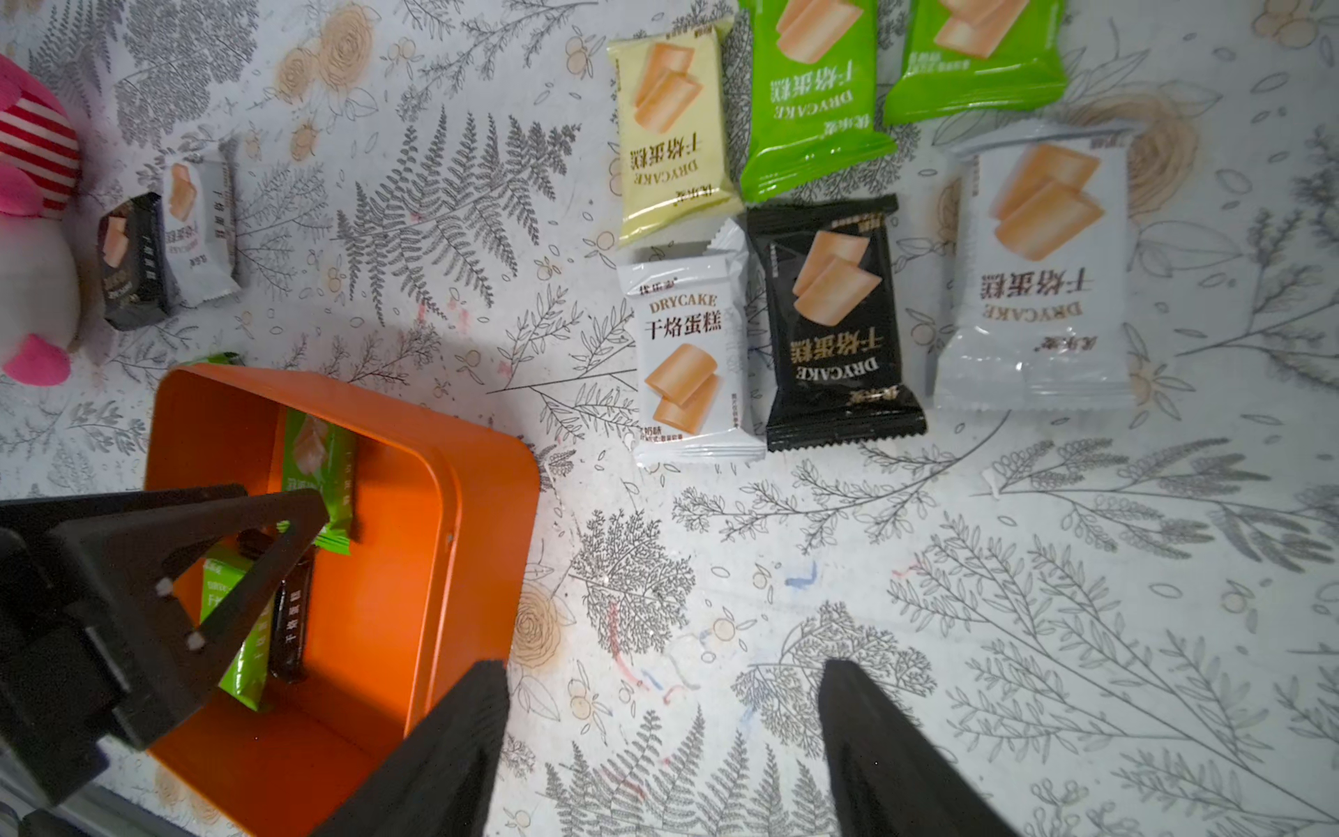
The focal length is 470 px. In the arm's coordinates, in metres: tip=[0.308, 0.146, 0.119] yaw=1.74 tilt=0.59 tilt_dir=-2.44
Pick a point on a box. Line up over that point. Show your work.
Box: at (390, 579)
Where the gripper would land: (747, 560)
Gap right in the image ≈ -0.194 m
Gap up in the image ≈ -0.026 m
Image right, in the arm's axes = (cos(yaw), sin(yaw)) = (cos(1.74), sin(1.74)) = (-0.168, 0.986)
Image up, in the arm's axes = (-sin(yaw), cos(yaw)) = (-0.986, -0.168)
Move = gap right × image right + gap up × image up = -0.194 × (-0.168, 0.986) + (-0.026) × (-0.986, -0.168) = (0.058, -0.187) m
Goal = tip + move = (0.308, 0.146) + (0.058, -0.187) = (0.366, -0.041) m
Distance to move = √(0.058² + (-0.187)²) = 0.196 m
Lined up to begin with (within 0.02 m)? 0.196 ≥ 0.02, so no
